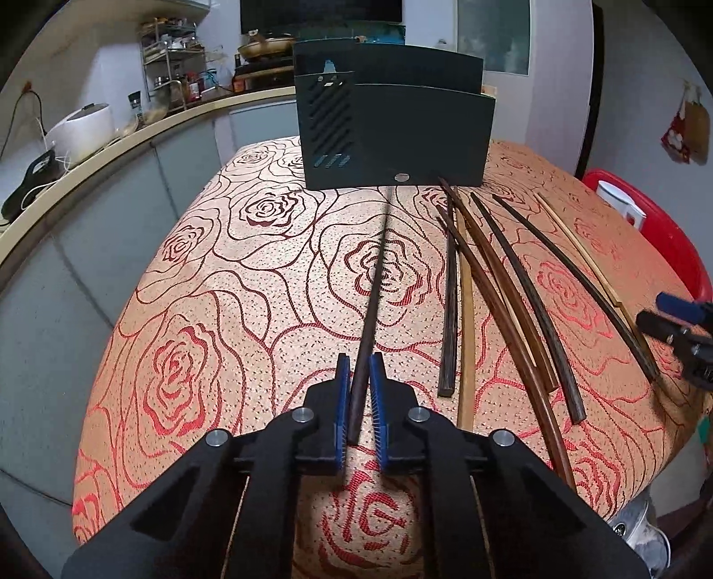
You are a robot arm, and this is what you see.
What's the distance to point [444, 470] from the camera position? (in cm) Just the number.

5.6

What's the depth to the rose-patterned counter seen at [223, 276]? (in cm) Just the number.

18.3

Distance of the black utensil holder seen at [401, 134] from the lens? (in cm) Just the number.

24.0

From the rose-patterned counter seen at [223, 276], how far is the black utensil holder seen at [401, 134]? (in cm) Just the number.

21.3

Range to point [541, 326]? (in cm) Just the number.

14.1

